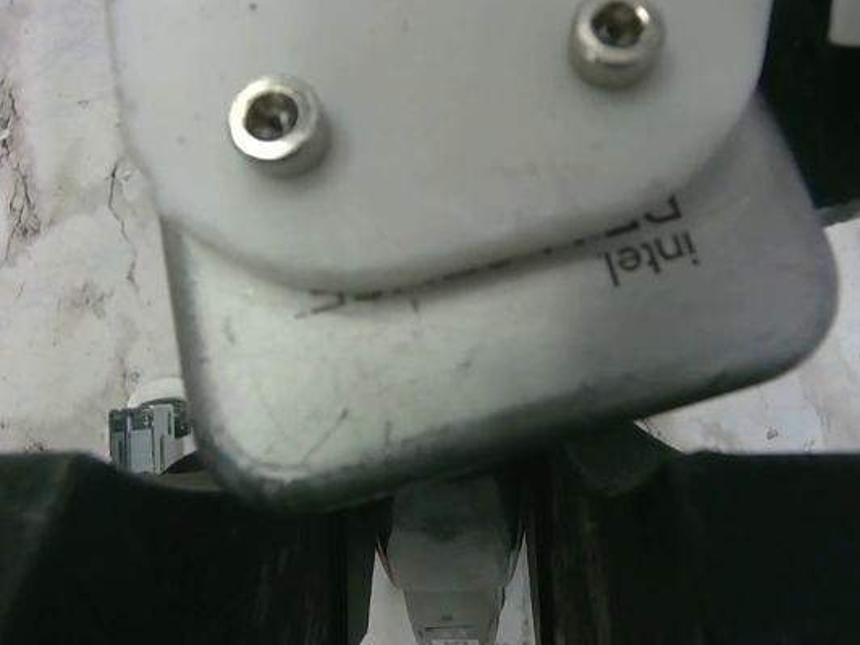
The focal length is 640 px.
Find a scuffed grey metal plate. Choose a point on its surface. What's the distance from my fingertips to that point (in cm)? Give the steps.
Where the fingertips would meet: at (458, 344), depth ≈ 14.9 cm
Scuffed grey metal plate: at (495, 370), depth ≈ 3.9 cm
Forward = object depth − fingertip depth = 3.9 − 14.9 = -11.0 cm
Right of the fingertips ≈ 0.7 cm
Down from the fingertips ≈ -1.3 cm
Total distance = √(forward² + right² + down²) = √((-11.0)² + 0.7² + (-1.3)²) = 11.1 cm
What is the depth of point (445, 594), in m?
0.13
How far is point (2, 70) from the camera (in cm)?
26.7
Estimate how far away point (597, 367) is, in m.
0.04
